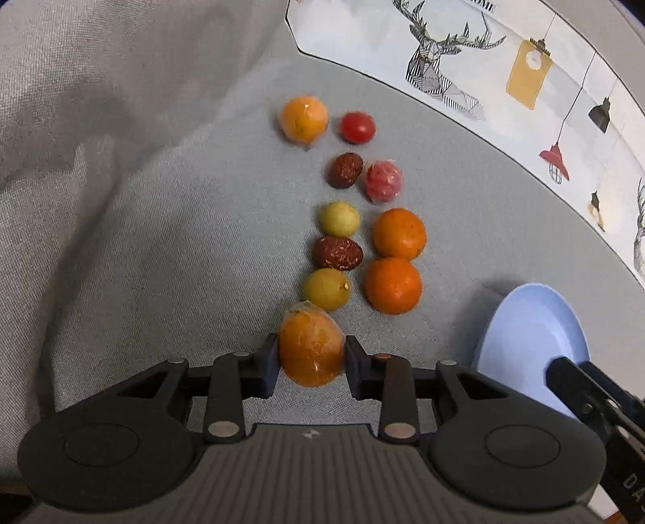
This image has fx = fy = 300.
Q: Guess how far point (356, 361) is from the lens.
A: 108 millimeters
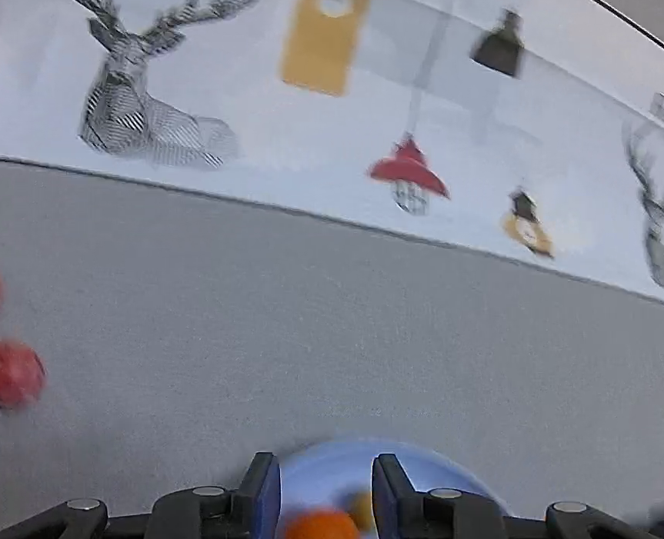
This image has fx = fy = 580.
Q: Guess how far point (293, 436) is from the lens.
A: 307 millimeters
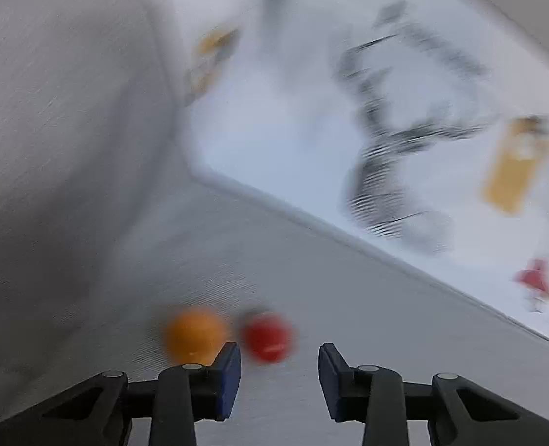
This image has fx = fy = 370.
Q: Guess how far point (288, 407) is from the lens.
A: 218 millimeters
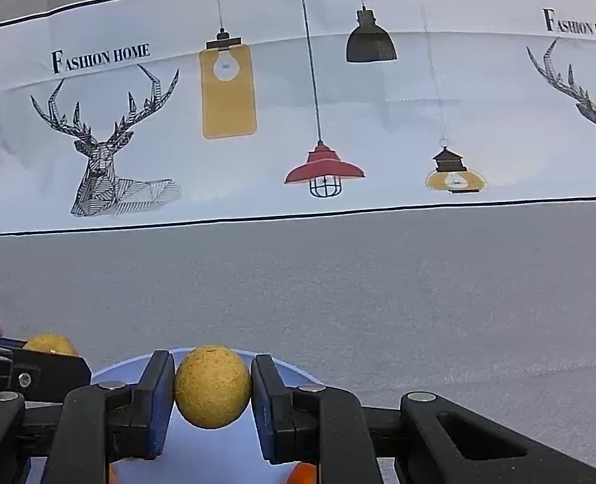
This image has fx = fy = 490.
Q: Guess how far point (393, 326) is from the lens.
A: 334 millimeters
